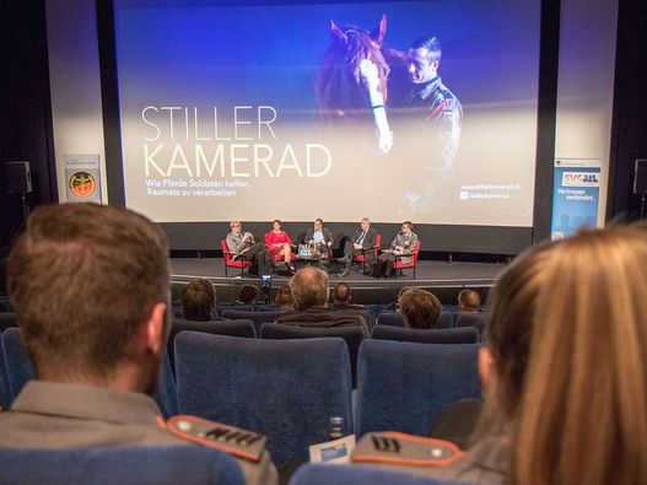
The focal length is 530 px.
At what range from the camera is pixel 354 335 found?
309cm

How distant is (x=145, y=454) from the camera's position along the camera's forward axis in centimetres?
79

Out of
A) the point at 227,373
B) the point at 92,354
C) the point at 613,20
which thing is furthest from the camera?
the point at 613,20

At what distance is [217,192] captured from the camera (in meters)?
11.0

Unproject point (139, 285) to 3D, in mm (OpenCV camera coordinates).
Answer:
(-366, 85, 1073)

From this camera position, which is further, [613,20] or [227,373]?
[613,20]

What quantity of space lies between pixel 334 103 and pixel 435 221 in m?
3.09

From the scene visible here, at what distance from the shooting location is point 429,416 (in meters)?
2.25

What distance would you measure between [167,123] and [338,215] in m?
3.89

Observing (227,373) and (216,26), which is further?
(216,26)

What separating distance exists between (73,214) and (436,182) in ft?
32.6

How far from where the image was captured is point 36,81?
34.0ft

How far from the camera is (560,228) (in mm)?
9852

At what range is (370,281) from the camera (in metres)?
8.86

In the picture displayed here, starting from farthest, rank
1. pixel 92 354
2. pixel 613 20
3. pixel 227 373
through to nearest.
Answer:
pixel 613 20 > pixel 227 373 > pixel 92 354

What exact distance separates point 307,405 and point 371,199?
8.76m

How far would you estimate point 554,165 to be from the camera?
9.89m

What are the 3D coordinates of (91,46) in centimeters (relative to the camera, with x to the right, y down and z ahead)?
(-454, -385, 1059)

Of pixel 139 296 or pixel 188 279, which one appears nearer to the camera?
pixel 139 296

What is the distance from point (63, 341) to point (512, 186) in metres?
10.1

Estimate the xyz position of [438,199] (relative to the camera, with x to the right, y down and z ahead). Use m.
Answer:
(2.30, -0.86, 10.58)

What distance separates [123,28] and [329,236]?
575cm

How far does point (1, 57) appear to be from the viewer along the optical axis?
10.1 m
